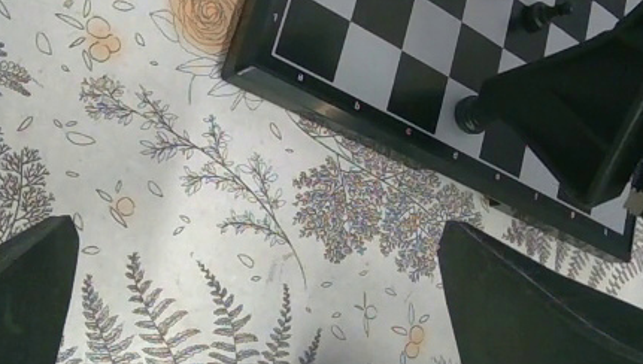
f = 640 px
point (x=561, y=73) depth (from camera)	10.3 inches
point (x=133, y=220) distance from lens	10.0 inches
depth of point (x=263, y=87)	10.9 inches
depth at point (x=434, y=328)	13.3 inches
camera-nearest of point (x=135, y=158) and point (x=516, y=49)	Point (x=135, y=158)
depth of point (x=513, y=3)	14.1 inches
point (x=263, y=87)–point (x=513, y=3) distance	6.4 inches
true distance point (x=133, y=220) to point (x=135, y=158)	1.0 inches
